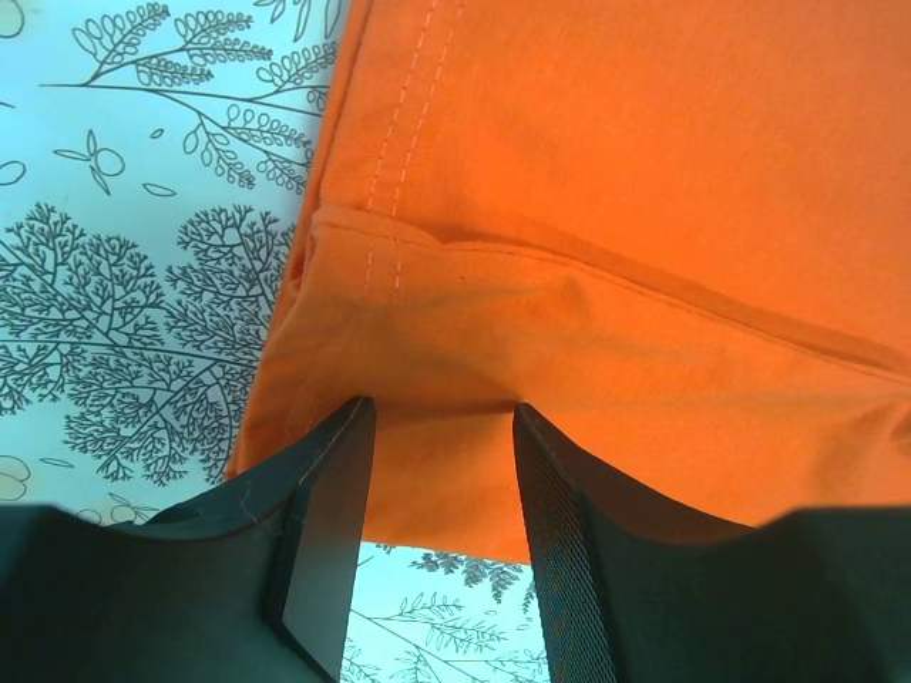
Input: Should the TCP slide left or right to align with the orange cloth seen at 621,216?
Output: right
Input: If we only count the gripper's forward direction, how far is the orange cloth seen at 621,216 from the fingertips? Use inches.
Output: around 1.4 inches
